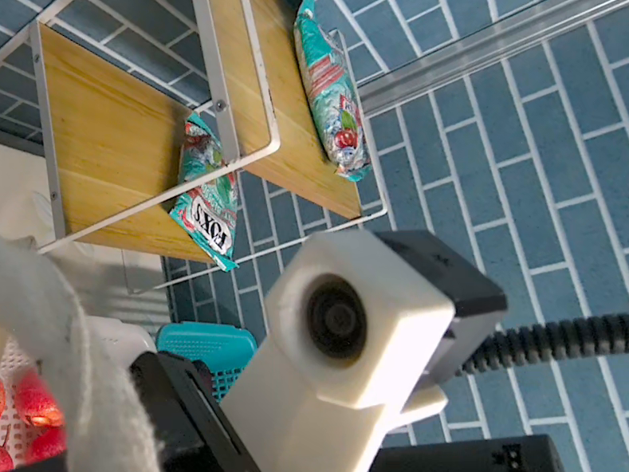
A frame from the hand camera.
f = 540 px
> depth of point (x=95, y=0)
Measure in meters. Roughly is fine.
~0.48 meters
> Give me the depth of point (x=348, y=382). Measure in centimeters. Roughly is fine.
~13 centimeters
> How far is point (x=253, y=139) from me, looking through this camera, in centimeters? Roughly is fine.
~40 centimeters
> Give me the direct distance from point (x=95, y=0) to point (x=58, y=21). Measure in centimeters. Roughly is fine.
~4 centimeters
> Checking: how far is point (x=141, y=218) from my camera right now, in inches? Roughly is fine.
~22 inches
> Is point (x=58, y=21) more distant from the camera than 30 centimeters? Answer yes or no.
yes
